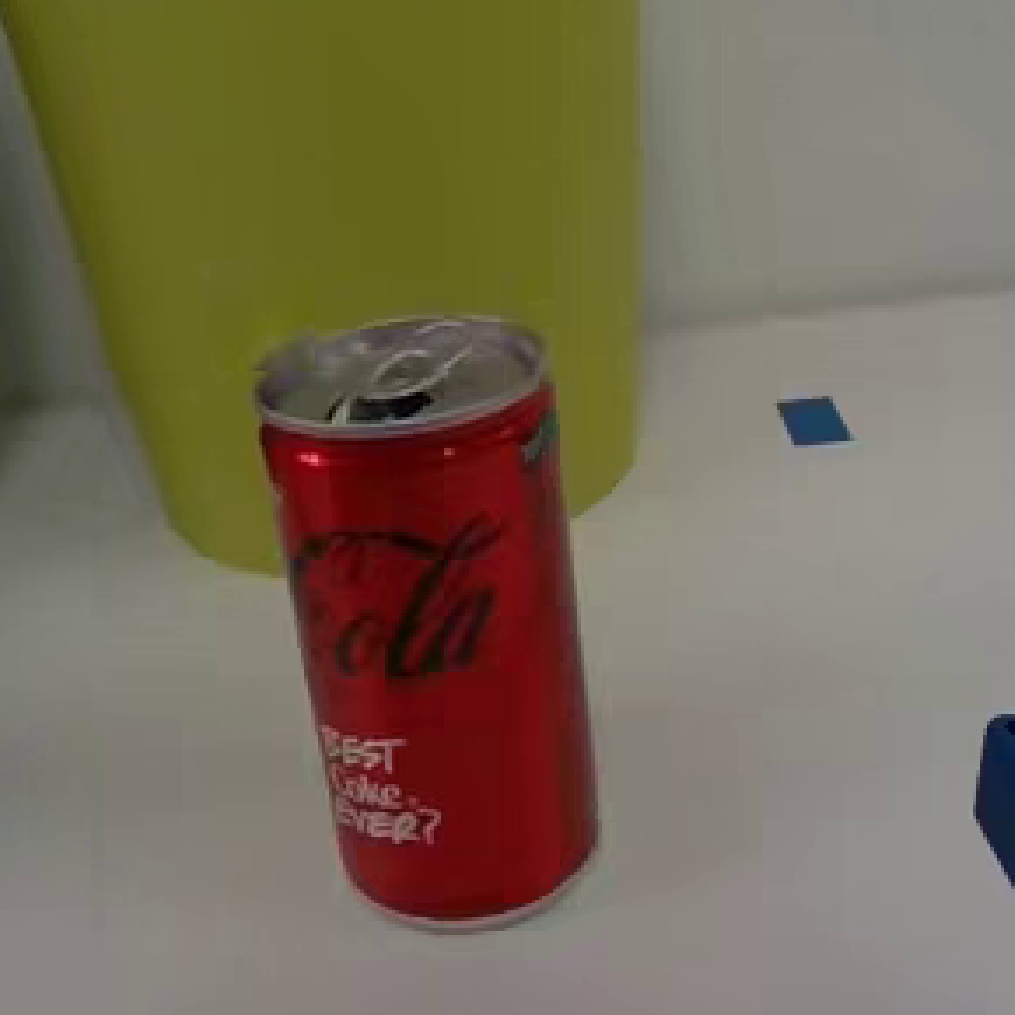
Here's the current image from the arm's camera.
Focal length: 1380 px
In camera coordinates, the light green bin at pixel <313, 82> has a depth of 331 mm.
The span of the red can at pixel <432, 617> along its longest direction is 109 mm.
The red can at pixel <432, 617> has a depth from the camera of 226 mm.
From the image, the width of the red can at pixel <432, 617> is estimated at 49 mm.
